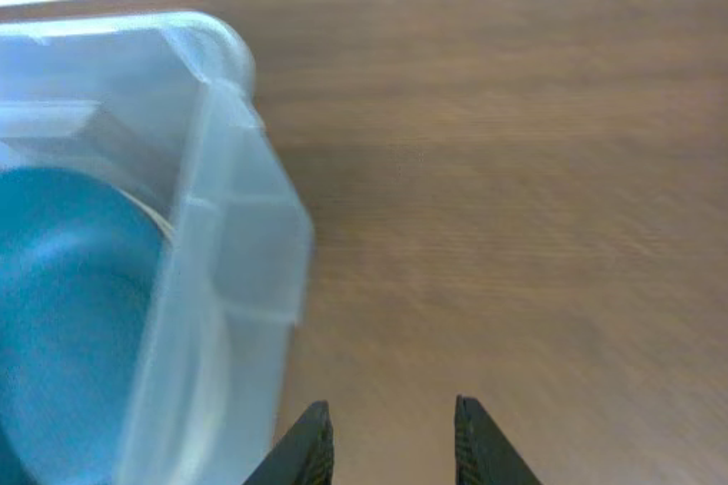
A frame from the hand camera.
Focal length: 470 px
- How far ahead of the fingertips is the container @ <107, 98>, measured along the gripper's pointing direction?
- 15.9 centimetres
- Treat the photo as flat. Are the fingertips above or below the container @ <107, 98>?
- below
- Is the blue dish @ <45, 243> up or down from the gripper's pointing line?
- down
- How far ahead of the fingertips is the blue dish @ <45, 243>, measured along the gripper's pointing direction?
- 16.8 centimetres
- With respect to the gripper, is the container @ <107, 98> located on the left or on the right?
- left
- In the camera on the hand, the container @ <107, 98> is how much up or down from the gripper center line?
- up: 4.9 centimetres
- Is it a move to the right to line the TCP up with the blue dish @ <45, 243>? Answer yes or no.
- no
